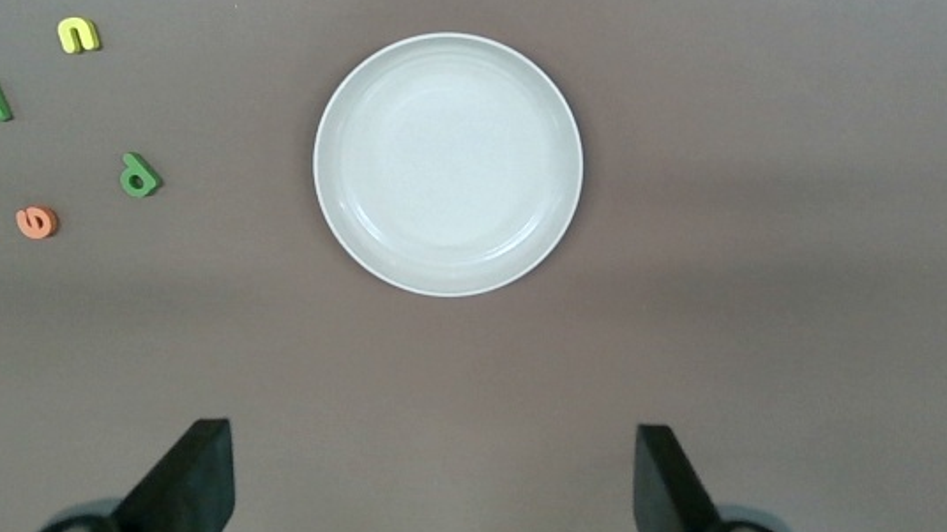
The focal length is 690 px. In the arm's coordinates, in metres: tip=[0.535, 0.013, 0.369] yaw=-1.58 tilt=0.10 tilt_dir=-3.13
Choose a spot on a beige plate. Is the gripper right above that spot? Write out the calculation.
Beige plate: pixel (449, 165)
Where the gripper would land: (464, 166)
Gap right in the image ≈ -0.012 m
Gap up in the image ≈ 0.001 m
Image right, in the arm's axes = (cos(yaw), sin(yaw)) = (cos(-1.58), sin(-1.58)) = (-0.009, -1.000)
Image up, in the arm's axes = (-sin(yaw), cos(yaw)) = (1.000, -0.009)
Move = gap right * image right + gap up * image up = -0.012 * (-0.009, -1.000) + 0.001 * (1.000, -0.009) = (0.001, 0.012) m
Goal = tip + move = (0.535, 0.013) + (0.001, 0.012) = (0.536, 0.025) m
Length of the move = sqrt(0.001^2 + 0.012^2) = 0.012 m
Lined up (within 0.02 m)? 0.012 < 0.02, so yes
